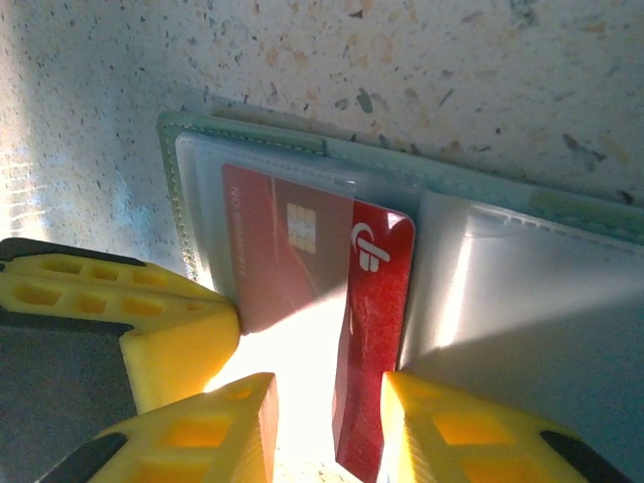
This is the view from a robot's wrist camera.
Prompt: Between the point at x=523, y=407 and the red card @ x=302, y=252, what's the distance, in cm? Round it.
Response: My estimate is 6 centimeters.

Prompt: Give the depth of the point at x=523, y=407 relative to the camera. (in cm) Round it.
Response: 8 centimeters from the camera.

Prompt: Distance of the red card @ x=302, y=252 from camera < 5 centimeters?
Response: no

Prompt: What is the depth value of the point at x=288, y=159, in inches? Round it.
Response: About 4 inches.

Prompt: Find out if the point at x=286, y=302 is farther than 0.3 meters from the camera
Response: no

